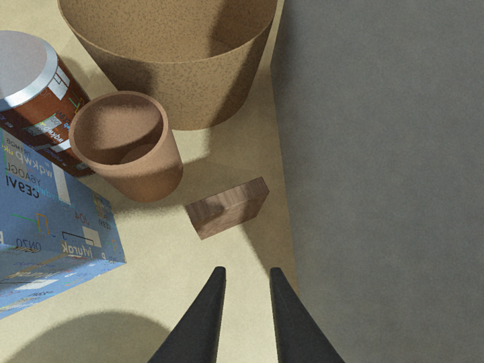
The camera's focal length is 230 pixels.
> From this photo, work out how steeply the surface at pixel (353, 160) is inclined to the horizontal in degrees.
90
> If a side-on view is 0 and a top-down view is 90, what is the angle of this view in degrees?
67
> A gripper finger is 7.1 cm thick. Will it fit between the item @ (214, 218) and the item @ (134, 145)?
no
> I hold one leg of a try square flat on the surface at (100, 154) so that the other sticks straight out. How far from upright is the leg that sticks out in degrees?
90
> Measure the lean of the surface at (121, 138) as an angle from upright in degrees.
1
